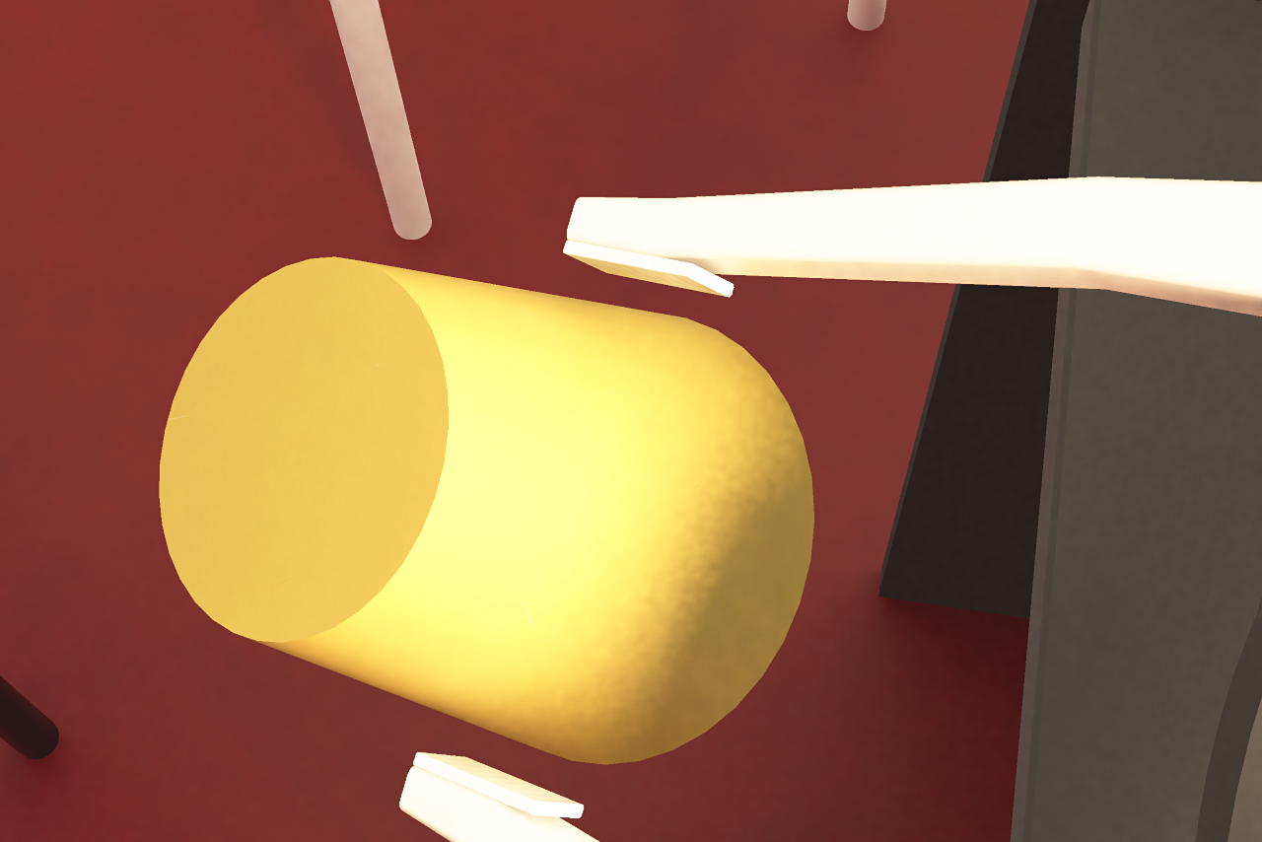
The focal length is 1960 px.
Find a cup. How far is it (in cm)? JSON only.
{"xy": [492, 502], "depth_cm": 25.9}
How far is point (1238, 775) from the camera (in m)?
0.192
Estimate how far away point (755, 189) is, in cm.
142.6
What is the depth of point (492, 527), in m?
0.260
